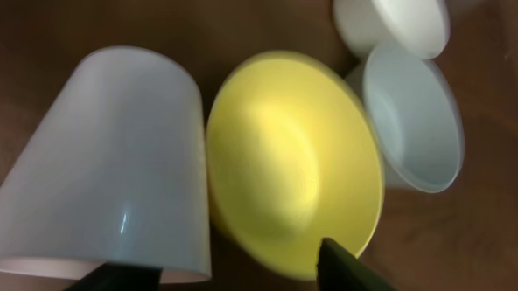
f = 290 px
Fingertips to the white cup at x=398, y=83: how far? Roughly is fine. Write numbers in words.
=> Twenty-four centimetres
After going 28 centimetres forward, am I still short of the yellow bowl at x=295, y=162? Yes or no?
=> No
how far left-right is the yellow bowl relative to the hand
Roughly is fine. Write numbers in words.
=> Right four centimetres
